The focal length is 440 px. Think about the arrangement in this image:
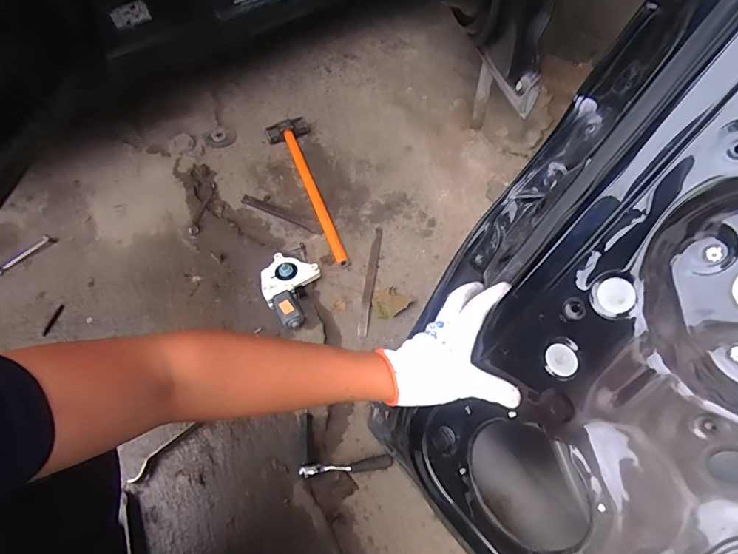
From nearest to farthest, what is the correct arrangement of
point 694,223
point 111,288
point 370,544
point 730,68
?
point 730,68, point 694,223, point 370,544, point 111,288

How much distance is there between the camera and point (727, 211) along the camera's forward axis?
0.337 m

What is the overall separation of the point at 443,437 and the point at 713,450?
10.14 inches

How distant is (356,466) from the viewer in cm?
69.2

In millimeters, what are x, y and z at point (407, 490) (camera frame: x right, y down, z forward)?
(60, 334, 682)

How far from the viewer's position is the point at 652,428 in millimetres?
393

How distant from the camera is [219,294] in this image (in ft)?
2.947

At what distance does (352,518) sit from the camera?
0.665m

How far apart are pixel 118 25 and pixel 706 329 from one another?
92.5 centimetres

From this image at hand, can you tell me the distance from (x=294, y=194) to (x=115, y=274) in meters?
0.417

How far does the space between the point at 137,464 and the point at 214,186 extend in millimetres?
598

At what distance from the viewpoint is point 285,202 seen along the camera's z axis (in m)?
0.993

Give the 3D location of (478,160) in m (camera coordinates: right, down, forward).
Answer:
(0.248, -0.264, 0.987)

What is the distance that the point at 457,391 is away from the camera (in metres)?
0.482

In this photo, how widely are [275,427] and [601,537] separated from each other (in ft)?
1.622

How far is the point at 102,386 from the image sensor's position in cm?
31.4

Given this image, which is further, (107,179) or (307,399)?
(107,179)

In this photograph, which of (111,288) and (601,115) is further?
(111,288)

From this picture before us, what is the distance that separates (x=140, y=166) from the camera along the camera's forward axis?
1.041m

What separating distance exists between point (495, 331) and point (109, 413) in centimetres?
36.1

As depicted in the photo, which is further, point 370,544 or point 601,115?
point 370,544

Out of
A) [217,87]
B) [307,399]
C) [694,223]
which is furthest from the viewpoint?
[217,87]

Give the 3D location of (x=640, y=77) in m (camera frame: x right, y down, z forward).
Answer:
(0.265, -0.195, 0.428)
